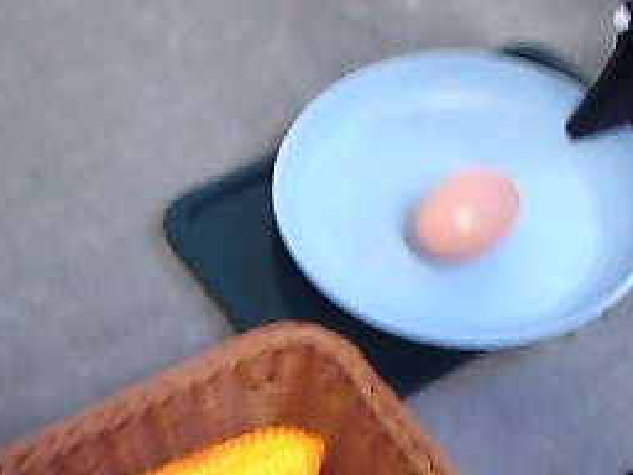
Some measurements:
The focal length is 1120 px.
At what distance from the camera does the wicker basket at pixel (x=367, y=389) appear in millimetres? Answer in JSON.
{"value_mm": 474}
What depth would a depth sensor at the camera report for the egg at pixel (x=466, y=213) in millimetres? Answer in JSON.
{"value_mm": 594}
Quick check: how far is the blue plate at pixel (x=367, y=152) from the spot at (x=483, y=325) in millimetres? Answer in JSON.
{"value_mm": 135}
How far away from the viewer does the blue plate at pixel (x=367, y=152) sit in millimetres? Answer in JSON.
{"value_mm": 650}
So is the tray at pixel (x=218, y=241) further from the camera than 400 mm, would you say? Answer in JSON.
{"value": true}
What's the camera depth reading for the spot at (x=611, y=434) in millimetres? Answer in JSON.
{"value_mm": 538}
